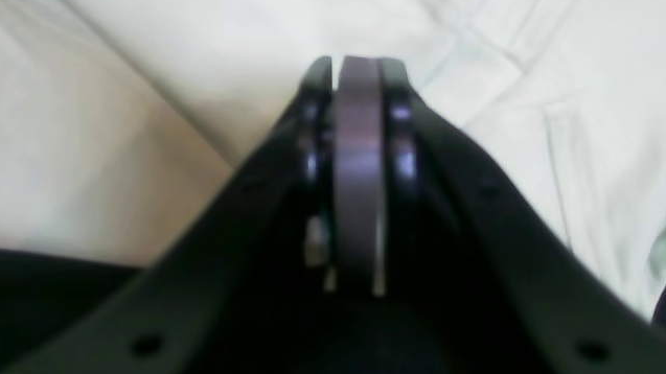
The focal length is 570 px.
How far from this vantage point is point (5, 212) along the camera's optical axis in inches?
7.90

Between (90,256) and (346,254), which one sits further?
(90,256)

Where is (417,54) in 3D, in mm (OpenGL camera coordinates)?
(26, 40, -171)

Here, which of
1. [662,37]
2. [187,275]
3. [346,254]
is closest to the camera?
[187,275]

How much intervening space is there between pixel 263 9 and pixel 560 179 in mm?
106

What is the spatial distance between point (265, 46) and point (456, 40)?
5.9cm

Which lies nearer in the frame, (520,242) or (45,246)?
(520,242)

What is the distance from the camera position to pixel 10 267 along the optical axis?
21.0 centimetres

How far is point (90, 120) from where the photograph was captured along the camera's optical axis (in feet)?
0.626

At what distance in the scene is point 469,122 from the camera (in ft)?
0.575

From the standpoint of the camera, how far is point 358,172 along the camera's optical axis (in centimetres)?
9.5

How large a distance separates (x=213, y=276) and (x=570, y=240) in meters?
0.139

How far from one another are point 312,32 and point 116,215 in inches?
3.52

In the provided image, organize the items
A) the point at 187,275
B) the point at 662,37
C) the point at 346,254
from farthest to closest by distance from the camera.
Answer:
the point at 662,37 → the point at 346,254 → the point at 187,275

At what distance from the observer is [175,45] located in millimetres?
177

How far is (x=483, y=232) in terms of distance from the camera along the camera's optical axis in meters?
0.077

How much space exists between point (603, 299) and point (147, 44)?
6.03 inches

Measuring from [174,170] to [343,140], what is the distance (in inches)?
4.30

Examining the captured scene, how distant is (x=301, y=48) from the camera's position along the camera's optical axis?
0.175 metres

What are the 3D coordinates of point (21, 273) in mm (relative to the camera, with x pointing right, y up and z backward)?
(-109, -30, -210)

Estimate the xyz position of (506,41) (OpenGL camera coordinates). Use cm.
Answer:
(5.3, 4.4, -16.8)

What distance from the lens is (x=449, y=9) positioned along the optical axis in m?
0.168

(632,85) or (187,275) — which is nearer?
(187,275)
